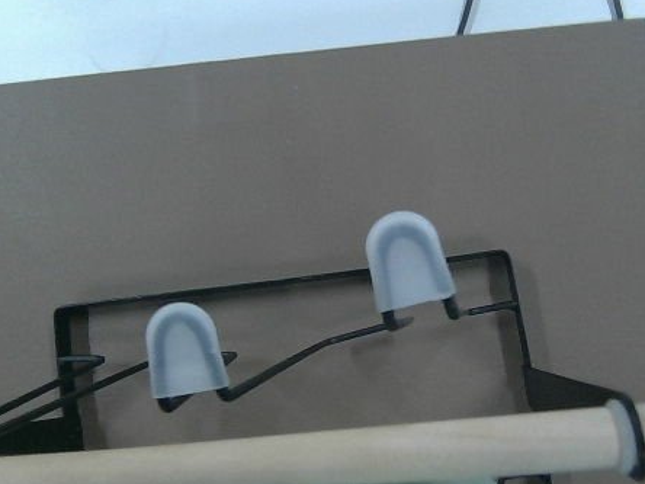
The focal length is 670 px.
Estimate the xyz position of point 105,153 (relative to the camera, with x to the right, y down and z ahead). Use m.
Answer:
(-0.116, -0.047, 0.368)

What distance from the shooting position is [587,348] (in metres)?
0.318

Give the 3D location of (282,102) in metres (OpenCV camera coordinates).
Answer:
(-0.021, -0.072, 0.356)

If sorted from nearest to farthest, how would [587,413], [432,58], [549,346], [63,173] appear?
1. [587,413]
2. [549,346]
3. [432,58]
4. [63,173]

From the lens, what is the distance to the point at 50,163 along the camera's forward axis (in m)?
0.372

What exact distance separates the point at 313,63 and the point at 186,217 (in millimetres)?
104

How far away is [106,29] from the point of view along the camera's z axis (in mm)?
445

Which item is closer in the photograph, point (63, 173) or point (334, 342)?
point (334, 342)

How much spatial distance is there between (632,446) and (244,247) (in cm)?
23.6

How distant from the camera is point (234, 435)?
33.7cm

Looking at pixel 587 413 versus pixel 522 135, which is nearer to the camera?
pixel 587 413

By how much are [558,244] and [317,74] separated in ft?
0.491

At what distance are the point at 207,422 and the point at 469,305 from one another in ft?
0.475

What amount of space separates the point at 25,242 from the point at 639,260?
0.316m

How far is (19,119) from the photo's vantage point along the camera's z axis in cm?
37.9

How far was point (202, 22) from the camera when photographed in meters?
0.434

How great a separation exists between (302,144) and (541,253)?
0.433ft

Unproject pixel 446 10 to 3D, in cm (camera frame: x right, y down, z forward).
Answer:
(7.4, -13.7, 40.7)

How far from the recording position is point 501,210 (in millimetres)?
333

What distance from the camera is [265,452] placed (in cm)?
16.0

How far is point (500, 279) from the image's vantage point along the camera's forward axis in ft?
1.077

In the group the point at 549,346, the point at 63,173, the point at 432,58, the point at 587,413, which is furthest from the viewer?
the point at 63,173
